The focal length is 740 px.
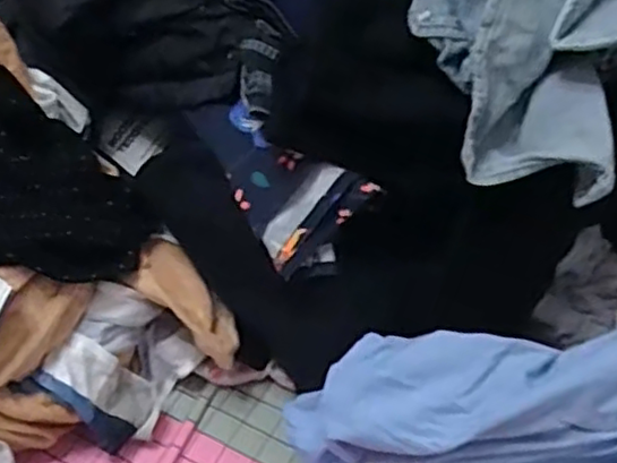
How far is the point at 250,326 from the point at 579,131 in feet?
1.204

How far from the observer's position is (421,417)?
1.941ft

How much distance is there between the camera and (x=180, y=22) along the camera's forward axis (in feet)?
2.282

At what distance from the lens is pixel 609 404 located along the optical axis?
1.879 ft

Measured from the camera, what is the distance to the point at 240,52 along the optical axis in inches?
25.70

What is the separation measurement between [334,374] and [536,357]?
15.7 cm

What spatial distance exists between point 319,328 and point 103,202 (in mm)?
244

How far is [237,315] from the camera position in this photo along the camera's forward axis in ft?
2.477

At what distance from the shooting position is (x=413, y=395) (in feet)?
1.974

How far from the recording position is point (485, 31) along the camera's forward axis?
20.88 inches

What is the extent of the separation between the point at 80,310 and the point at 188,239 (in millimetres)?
130

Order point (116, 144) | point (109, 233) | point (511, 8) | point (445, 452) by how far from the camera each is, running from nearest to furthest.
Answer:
point (511, 8) < point (445, 452) < point (109, 233) < point (116, 144)

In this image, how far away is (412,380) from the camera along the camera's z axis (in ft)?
1.990

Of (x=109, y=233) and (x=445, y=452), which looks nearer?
(x=445, y=452)

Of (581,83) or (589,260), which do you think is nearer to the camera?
(581,83)

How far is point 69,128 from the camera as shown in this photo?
27.54 inches

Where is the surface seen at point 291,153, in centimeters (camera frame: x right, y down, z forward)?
(-1.5, -6.6, 62.9)

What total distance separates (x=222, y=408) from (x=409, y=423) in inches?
9.02

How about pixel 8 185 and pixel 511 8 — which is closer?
pixel 511 8

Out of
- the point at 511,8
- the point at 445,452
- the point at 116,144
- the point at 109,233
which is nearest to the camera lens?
the point at 511,8

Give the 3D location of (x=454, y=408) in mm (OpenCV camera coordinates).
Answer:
(113, 138, 591)

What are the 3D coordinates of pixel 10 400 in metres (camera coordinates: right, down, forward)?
(-0.265, 0.151, 0.628)

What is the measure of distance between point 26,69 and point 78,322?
266mm
